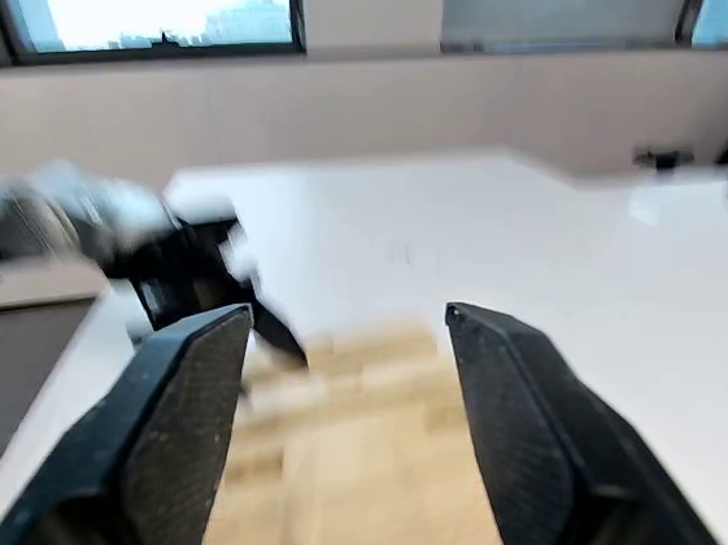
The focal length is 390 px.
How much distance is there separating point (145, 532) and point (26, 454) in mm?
304

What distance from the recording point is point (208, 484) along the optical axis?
7.3 centimetres

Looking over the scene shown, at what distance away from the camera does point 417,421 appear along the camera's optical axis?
24.2cm

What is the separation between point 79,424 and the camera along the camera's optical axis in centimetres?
5.6

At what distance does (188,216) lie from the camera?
26.0 centimetres

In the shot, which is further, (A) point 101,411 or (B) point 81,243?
(B) point 81,243

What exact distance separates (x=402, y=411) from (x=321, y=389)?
0.060m

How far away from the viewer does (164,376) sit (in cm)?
6.2

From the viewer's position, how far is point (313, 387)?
27.5cm

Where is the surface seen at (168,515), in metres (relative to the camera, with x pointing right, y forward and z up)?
(-0.030, 0.059, -0.037)

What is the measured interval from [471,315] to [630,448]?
3.8cm

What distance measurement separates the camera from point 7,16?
1.169 meters

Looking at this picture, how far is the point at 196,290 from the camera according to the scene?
25.8 cm

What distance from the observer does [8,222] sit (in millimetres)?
244

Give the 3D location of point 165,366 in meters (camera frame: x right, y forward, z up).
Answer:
(-0.032, 0.064, -0.015)

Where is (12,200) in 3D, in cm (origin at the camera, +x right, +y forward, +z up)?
(-21.6, 24.4, 4.4)

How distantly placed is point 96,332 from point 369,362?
0.892 feet
